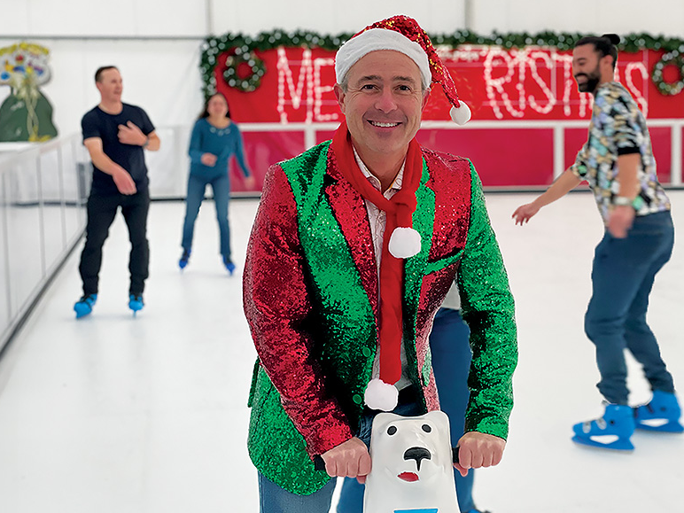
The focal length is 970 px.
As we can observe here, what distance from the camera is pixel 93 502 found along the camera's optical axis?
9.08 ft

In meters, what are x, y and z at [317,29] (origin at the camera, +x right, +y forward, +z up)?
(-0.37, 14.73, 3.44)

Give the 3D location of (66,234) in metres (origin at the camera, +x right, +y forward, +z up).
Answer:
(-2.24, 8.03, 0.18)

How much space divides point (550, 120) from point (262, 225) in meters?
13.3

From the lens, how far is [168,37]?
46.8ft

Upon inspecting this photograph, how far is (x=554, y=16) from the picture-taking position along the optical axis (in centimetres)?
1523

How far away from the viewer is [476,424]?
141 centimetres

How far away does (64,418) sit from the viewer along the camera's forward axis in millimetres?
3594

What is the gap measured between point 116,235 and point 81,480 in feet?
21.6

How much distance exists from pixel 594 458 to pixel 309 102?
11.8m

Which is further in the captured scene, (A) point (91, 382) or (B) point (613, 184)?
(A) point (91, 382)

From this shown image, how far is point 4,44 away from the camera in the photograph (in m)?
14.0

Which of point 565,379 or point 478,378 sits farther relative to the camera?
point 565,379

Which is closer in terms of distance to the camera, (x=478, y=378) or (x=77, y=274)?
(x=478, y=378)

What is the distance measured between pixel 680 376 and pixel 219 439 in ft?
6.32

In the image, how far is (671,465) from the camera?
115 inches

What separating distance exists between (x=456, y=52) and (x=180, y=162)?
14.8ft

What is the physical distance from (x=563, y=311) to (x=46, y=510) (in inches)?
129

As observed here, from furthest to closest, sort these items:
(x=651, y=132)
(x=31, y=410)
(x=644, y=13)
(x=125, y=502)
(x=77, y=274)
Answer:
1. (x=644, y=13)
2. (x=651, y=132)
3. (x=77, y=274)
4. (x=31, y=410)
5. (x=125, y=502)

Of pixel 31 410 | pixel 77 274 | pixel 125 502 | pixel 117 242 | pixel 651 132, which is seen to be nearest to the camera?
pixel 125 502

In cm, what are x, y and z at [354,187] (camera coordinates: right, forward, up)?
(2, 140, 10)

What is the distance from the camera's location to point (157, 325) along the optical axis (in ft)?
17.1

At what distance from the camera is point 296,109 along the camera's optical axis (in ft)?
47.3
